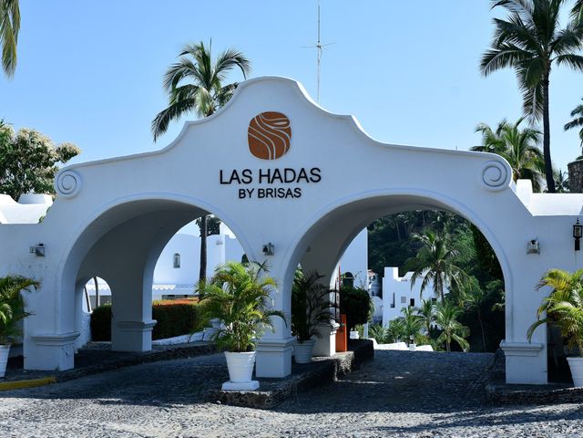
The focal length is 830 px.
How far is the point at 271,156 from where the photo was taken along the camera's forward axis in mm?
15969

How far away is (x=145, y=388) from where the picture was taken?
15.9 m

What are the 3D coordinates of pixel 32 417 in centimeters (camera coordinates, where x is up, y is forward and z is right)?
(-297, 1246, -389)

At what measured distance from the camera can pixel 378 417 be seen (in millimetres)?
12805

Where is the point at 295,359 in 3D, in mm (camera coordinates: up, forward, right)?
(-3085, 18203, 90)

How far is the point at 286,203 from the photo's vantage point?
15.8 m

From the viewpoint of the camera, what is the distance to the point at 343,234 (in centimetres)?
1922

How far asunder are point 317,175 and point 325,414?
4625 millimetres

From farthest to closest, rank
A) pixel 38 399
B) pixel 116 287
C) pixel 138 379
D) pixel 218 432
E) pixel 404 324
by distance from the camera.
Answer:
pixel 404 324 > pixel 116 287 > pixel 138 379 > pixel 38 399 > pixel 218 432

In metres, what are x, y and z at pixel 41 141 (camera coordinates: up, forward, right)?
(2.96, 31.91, -9.61)

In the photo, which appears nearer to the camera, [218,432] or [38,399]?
[218,432]

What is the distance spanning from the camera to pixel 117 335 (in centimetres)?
2141

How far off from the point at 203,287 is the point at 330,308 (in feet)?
21.9

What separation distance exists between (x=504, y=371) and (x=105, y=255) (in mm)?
10278

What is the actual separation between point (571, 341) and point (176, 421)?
6.42m

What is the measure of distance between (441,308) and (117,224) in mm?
28726

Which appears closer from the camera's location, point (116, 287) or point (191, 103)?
point (116, 287)

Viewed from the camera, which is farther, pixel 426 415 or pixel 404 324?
pixel 404 324

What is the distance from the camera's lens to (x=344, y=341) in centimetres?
2070

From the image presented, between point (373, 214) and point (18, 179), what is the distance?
17.9 m

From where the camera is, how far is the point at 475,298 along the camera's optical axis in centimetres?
5166

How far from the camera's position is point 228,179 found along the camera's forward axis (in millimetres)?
16188

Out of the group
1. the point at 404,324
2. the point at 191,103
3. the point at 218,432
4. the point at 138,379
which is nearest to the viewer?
the point at 218,432
